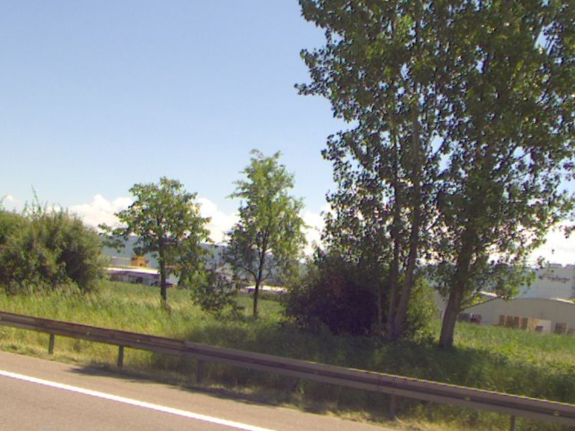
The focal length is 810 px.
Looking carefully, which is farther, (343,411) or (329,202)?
(329,202)

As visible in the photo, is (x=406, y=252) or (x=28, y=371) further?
(x=406, y=252)

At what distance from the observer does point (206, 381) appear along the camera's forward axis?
647 inches

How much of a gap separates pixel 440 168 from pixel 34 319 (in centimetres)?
1115

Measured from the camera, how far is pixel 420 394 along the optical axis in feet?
42.1

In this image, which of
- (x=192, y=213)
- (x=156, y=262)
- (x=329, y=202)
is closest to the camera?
(x=329, y=202)

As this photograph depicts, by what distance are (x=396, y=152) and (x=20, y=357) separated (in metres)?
10.3

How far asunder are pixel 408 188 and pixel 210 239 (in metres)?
6.98

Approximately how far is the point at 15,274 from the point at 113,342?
951cm

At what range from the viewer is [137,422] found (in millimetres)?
9732

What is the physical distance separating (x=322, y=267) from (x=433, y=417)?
5268 millimetres

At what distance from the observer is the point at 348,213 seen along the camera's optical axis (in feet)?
66.3

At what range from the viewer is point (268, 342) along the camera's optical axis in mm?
18526

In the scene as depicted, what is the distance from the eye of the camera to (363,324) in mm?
20737

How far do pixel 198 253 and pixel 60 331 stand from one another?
7.44 metres

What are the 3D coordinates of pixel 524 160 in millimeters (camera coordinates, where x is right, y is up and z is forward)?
(4973, 1082, 17428)

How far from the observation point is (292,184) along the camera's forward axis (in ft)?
80.5

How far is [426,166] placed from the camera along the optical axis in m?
19.6

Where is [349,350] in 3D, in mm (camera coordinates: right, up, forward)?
(1362, -2860, 17629)

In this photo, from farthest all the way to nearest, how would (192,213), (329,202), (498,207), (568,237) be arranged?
(192,213) > (329,202) > (568,237) > (498,207)

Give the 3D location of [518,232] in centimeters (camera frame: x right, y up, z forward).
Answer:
(536, -41, 1909)

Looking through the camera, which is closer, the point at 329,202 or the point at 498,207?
the point at 498,207

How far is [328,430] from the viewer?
1138 centimetres
